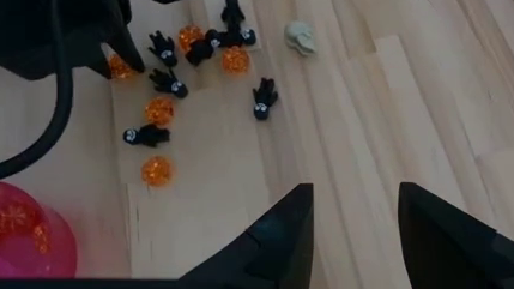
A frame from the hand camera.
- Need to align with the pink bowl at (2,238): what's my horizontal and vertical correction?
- left 248 mm, down 122 mm
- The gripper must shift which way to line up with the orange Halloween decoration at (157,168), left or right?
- left
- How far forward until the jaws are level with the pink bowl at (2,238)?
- 151 mm
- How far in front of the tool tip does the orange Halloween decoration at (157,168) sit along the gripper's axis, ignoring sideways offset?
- 186 mm
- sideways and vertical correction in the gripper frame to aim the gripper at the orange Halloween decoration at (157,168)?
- left 137 mm, down 80 mm
